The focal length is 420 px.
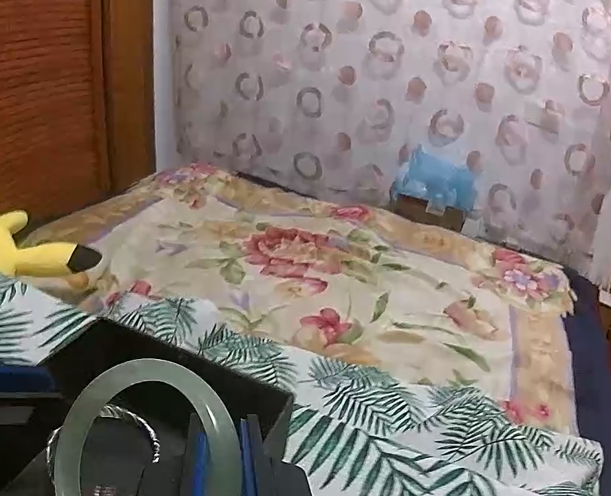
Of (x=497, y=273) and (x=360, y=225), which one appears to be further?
(x=360, y=225)

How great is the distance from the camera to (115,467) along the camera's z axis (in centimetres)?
19.0

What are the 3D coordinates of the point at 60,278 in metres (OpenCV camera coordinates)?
(-0.450, 0.044, 0.691)

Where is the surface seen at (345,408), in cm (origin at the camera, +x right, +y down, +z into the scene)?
(6.4, 23.1, 59.2)

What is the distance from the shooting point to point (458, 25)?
63.19 inches

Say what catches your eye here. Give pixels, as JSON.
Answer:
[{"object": "silver bangle", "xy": [144, 422]}, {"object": "jewelry box", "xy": [171, 356]}, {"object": "jade bangle", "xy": [75, 453]}]

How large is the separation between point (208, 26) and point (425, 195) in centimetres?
134.5

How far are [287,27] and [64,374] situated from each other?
6.534 feet

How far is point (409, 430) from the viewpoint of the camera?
0.542 metres

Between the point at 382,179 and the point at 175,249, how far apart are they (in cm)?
124.6

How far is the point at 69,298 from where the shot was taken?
724 mm

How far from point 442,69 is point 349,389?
158.9cm

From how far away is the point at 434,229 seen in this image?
1287 millimetres

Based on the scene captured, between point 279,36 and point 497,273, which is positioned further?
point 279,36

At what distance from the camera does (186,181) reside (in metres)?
1.357

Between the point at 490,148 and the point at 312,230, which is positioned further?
the point at 490,148

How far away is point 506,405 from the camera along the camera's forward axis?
0.669m

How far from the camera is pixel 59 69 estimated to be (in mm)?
995
